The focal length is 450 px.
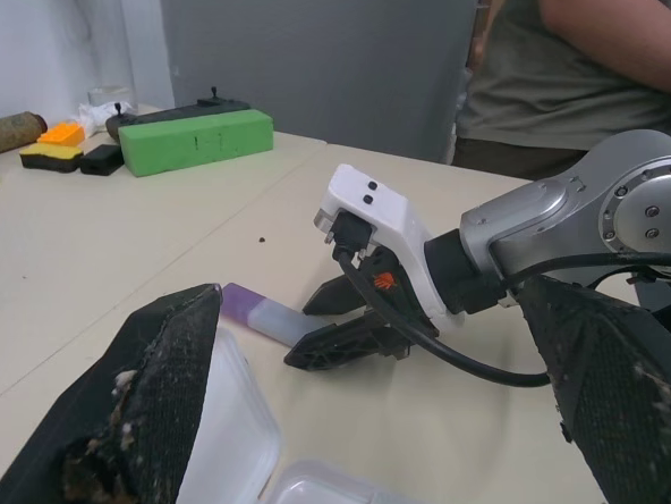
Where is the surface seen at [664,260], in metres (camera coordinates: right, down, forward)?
(0.144, 0.004, 0.194)

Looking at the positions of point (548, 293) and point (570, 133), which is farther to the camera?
point (570, 133)

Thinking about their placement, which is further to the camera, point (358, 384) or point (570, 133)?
point (570, 133)

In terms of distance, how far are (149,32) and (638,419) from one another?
0.997 meters

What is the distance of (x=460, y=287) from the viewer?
0.239 m

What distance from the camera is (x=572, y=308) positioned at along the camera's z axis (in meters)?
0.084

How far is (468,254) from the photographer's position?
235 mm

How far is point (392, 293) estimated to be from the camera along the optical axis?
247 mm

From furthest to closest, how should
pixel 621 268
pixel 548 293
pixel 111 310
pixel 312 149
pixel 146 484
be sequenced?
pixel 312 149, pixel 111 310, pixel 621 268, pixel 548 293, pixel 146 484

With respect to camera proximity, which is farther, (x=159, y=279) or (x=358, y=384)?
(x=159, y=279)

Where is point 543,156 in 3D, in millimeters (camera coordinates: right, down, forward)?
(392, -181, 845)

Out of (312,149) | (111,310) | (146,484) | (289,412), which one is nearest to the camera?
(146,484)

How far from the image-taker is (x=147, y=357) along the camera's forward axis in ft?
0.216

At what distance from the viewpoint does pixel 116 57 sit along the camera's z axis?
721 mm

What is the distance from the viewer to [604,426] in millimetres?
71

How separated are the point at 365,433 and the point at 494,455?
75 millimetres

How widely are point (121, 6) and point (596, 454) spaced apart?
3.124ft

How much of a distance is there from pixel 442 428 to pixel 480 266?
105 mm

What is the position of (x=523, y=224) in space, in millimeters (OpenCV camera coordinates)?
(93, -14, 223)

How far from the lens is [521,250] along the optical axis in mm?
224

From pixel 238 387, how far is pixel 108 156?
1.572 ft

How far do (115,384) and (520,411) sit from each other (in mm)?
276

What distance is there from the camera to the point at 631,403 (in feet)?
0.216
